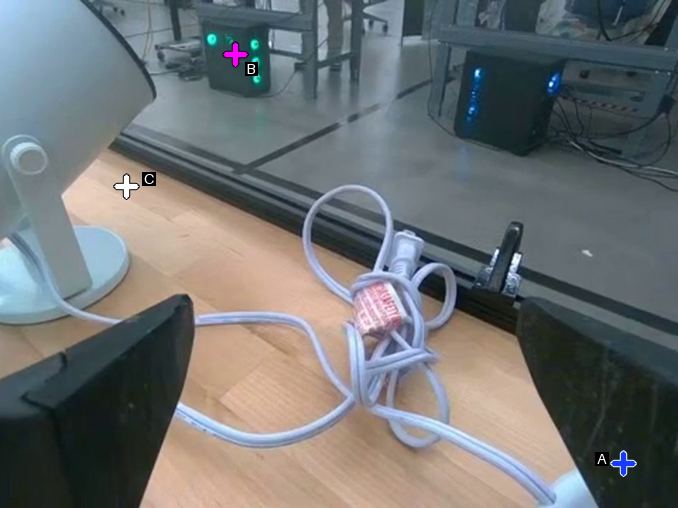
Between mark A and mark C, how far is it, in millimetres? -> 450 millimetres
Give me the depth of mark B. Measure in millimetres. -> 3288 millimetres
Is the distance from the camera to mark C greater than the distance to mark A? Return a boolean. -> true
